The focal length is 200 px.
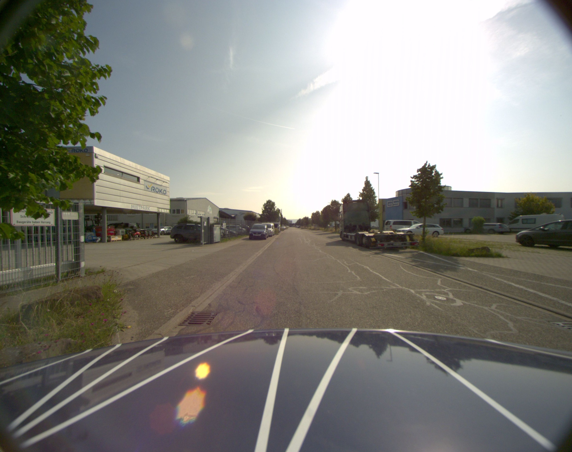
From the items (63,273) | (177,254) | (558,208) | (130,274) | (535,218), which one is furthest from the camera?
(558,208)

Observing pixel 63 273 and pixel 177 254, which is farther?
pixel 177 254

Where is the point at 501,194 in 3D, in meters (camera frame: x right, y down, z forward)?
(37.35, -5.81, 35.06)

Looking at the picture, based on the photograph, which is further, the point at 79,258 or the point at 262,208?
the point at 262,208

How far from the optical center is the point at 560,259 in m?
8.46

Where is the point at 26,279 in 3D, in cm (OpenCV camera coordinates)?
(-616, 122, 475)

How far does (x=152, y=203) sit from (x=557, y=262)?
3040cm

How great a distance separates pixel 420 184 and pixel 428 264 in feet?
20.5

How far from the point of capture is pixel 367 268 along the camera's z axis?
7762 millimetres

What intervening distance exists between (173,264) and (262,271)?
3987 millimetres

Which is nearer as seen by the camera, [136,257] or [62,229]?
[62,229]

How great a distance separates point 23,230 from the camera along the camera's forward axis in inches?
63.6

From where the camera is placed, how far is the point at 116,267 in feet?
25.7

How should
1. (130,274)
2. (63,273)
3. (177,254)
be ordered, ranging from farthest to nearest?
1. (177,254)
2. (130,274)
3. (63,273)

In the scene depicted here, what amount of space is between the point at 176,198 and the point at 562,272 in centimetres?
5500

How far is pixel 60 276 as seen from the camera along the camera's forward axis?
5438 mm

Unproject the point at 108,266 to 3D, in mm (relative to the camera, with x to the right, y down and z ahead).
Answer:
(-7108, 1540, 7996)

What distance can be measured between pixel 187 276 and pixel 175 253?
5910 mm

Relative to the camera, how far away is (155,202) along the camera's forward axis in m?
23.5

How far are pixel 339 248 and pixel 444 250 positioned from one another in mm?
5872

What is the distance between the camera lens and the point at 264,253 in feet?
39.8

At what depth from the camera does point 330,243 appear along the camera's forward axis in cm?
1774

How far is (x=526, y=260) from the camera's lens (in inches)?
329
